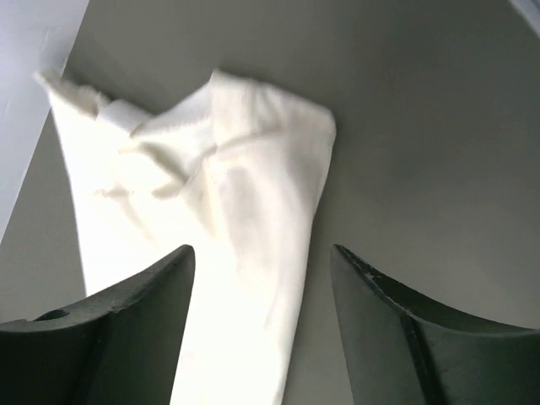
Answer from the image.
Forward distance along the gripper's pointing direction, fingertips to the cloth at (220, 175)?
6.9 cm

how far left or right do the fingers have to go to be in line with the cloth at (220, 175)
left: 2.7 cm

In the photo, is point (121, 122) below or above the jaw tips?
above

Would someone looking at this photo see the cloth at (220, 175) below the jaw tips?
no

